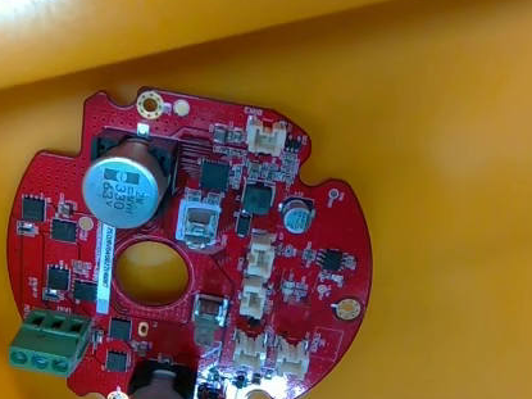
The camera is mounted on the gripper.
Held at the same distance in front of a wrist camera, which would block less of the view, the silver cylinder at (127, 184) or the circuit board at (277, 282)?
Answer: the silver cylinder
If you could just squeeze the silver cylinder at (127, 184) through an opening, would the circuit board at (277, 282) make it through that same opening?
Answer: no
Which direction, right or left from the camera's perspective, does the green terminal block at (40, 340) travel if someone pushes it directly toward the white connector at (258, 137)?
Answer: right
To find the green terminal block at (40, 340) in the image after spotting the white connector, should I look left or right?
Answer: left
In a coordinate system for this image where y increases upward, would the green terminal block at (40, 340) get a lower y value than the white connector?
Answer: yes
